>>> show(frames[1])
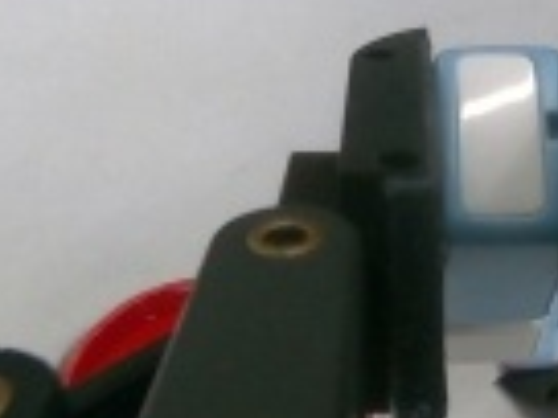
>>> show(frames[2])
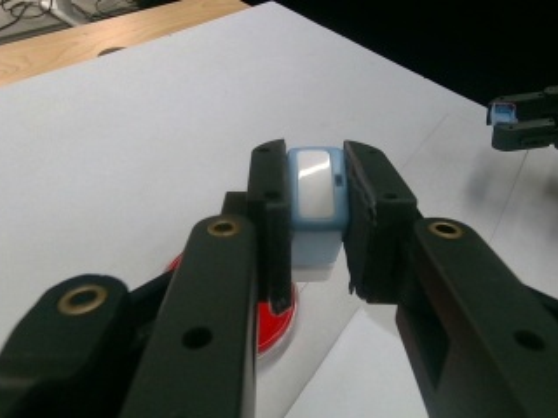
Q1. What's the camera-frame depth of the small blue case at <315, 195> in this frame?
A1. 4.0 inches.

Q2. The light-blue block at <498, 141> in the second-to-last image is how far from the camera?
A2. About 4.1 inches from the camera.

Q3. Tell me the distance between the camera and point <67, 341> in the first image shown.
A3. Point <67, 341> in the first image shown sits about 9.6 inches away.

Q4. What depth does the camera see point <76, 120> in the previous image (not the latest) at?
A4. Approximately 11.6 inches.

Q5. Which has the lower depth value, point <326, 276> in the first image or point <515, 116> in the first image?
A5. Point <326, 276> in the first image, I think.

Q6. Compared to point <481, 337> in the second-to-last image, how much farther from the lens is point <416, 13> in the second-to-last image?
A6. By about 9.1 inches.

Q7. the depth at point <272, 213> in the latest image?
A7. Looks like 3.3 inches.

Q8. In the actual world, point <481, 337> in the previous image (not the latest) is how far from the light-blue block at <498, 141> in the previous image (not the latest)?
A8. Roughly 1.3 inches in a straight line.

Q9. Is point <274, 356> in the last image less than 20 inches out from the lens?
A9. Yes

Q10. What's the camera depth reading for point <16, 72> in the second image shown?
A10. It's 14.1 inches away.

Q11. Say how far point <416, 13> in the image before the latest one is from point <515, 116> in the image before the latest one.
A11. 10.3 inches

